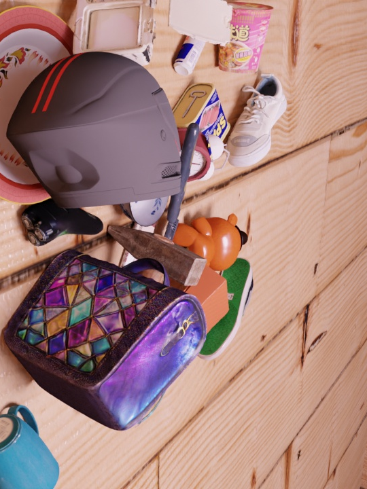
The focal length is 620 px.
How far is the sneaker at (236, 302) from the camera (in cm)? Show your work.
Edges: (241, 257), (213, 359)
Actual span parallel to the image plane ≈ 21.6 cm
Apparent span = √((241 - 213)² + (359 - 257)²) = 106 px
Distance from the camera = focal length · actual span / apparent span = 620 · 21.6 / 106 = 126.3 cm
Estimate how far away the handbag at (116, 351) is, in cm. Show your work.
Edges: (33, 284), (175, 379)
Actual span parallel to the image plane ≈ 22.6 cm
Apparent span = √((175 - 33)² + (379 - 284)²) = 171 px
Distance from the camera = focal length · actual span / apparent span = 620 · 22.6 / 171 = 81.9 cm
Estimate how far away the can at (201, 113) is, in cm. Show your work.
Edges: (174, 104), (224, 150)
Actual span parallel to the image plane ≈ 11.4 cm
Apparent span = √((224 - 174)² + (150 - 104)²) = 68 px
Distance from the camera = focal length · actual span / apparent span = 620 · 11.4 / 68 = 103.9 cm
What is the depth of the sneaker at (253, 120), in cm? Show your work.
Edges: (270, 74), (243, 167)
Actual span parallel to the image plane ≈ 18.8 cm
Apparent span = √((270 - 243)² + (167 - 74)²) = 97 px
Distance from the camera = focal length · actual span / apparent span = 620 · 18.8 / 97 = 120.2 cm
